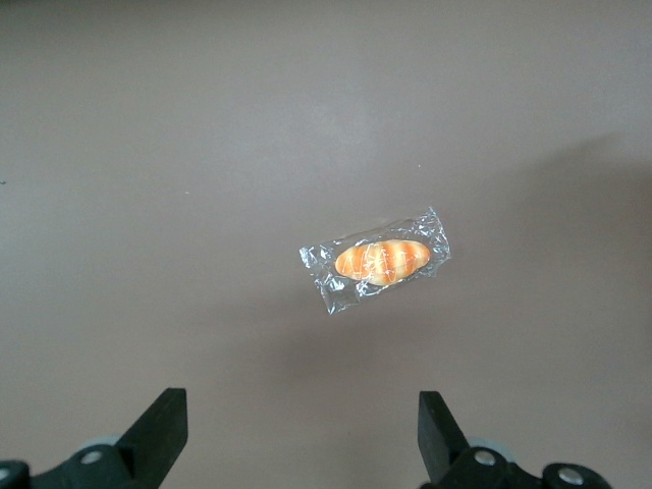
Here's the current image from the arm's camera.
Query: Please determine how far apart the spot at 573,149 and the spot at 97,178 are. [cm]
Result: 67.8
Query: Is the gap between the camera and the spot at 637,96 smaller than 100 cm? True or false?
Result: True.
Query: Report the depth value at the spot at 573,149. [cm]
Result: 55.5
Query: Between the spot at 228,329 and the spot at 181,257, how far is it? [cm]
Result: 12.8
